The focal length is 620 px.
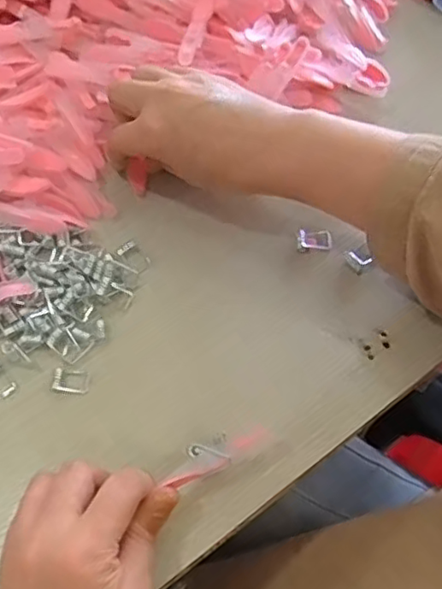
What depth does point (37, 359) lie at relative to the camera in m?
0.381

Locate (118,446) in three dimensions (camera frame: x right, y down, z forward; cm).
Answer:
(-6.0, 8.9, 35.5)

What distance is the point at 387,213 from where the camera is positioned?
33.0 cm

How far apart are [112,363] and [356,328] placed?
0.151 meters

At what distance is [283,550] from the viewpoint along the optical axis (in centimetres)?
39.6

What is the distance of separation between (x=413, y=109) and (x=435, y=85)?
0.025 metres

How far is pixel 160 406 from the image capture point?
36.5 cm

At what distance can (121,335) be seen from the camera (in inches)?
15.15

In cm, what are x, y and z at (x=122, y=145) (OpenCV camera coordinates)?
(-6.3, -9.5, 40.3)

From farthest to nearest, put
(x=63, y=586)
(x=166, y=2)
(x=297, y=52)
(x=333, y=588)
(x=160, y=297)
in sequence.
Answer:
(x=166, y=2) → (x=297, y=52) → (x=160, y=297) → (x=333, y=588) → (x=63, y=586)

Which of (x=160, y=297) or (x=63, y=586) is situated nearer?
(x=63, y=586)

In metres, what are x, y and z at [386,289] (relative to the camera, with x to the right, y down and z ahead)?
(0.103, -0.003, 0.383)

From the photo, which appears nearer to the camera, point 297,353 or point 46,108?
point 297,353

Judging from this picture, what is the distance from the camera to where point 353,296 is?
0.386 m

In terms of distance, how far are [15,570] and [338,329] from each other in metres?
0.220

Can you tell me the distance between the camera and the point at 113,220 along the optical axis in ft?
1.418

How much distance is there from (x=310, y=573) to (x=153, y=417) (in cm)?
13.3

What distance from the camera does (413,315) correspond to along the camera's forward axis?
372 mm

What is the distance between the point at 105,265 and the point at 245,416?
136mm

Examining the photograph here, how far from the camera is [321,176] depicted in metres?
0.342

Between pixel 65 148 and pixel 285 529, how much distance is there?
0.307 metres

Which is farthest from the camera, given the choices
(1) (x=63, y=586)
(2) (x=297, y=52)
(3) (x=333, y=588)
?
(2) (x=297, y=52)

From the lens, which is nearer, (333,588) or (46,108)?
(333,588)
